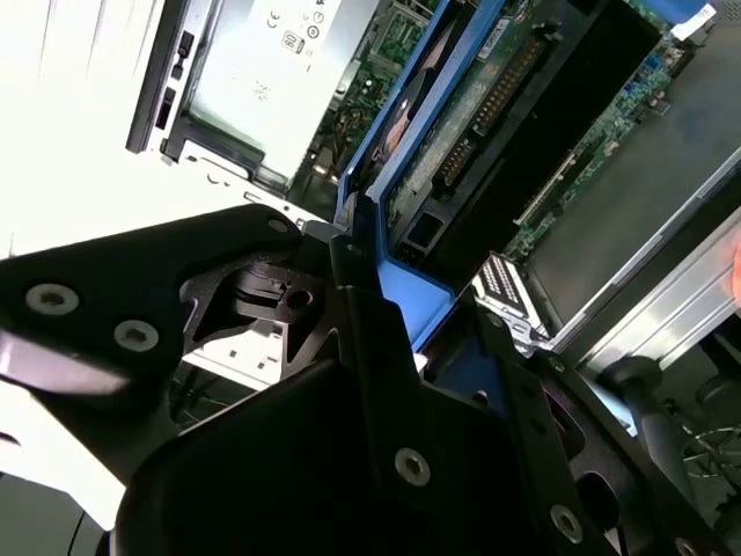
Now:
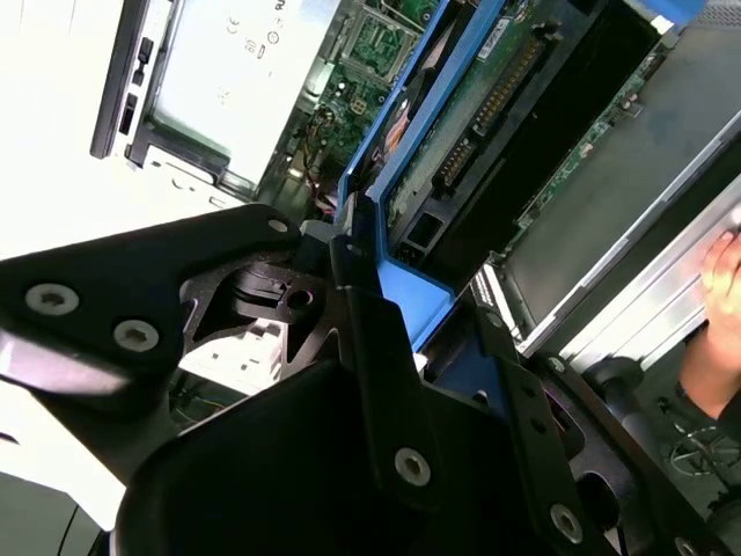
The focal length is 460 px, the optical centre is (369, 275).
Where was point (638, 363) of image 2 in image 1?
[657, 362]
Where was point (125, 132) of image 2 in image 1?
[162, 127]
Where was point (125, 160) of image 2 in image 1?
[160, 155]
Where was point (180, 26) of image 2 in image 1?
[220, 20]
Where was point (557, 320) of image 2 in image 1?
[587, 317]
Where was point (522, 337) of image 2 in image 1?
[550, 335]
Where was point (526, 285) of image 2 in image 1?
[549, 283]
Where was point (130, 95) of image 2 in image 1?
[168, 89]
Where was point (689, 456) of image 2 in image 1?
[697, 458]
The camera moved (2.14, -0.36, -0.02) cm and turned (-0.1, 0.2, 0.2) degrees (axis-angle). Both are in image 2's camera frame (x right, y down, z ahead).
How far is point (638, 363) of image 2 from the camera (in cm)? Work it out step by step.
Match in image 1: (657, 362)
Lens distortion: small
Without the rotation = (657, 362) rotated by (0.1, -0.2, -0.2) degrees = (655, 360)
Disparity in x = 655 − 638 = 17 px
Pixels from centre = 655 − 369 = 286 px
Depth = (focal length × move right − pixels from centre × move ahead) ÷ disparity = (460 × 2.14 − 286 × (-0.02)) ÷ 17 = (984.4 − (-5.72)) ÷ 17 = 990.12 ÷ 17 = 58.2 cm
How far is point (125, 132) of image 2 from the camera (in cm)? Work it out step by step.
Match in image 1: (162, 127)
Lens distortion: small
Without the rotation = (162, 127) rotated by (0.1, -0.2, -0.2) degrees = (159, 127)
Disparity in x = 159 − 125 = 34 px
Pixels from centre = 159 − 369 = -210 px
Depth = (focal length × move right − pixels from centre × move ahead) ÷ disparity = (460 × 2.14 − (-210) × (-0.02)) ÷ 34 = (984.4 − 4.2) ÷ 34 = 980.2 ÷ 34 = 28.8 cm
